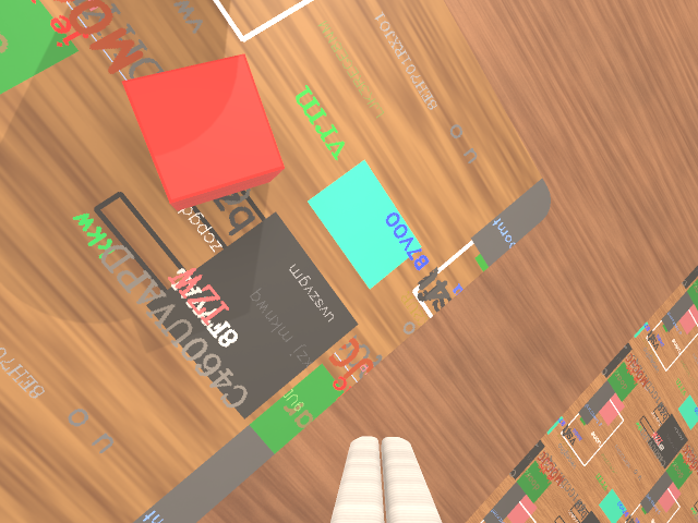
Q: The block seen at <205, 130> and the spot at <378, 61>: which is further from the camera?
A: It's the spot at <378, 61>.
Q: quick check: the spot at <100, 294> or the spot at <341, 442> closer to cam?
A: Should be the spot at <100, 294>.
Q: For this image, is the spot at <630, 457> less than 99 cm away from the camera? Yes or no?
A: No.
